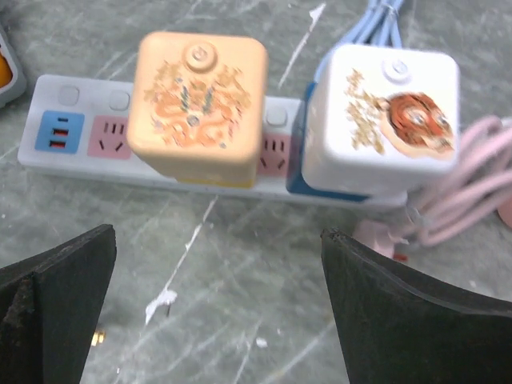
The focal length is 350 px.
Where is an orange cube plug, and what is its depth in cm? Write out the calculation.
Location: (197, 108)
Edges: (130, 103), (261, 114)
Apparent span = √((261 − 130)² + (114 − 103)²) = 131 px
Physical span ≈ 5.5 cm
Depth = focal length × physical span ÷ apparent span = 350 × 5.5 ÷ 131 = 14.7 cm
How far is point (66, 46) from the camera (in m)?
0.324
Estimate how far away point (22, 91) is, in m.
0.303
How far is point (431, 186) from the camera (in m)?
0.193
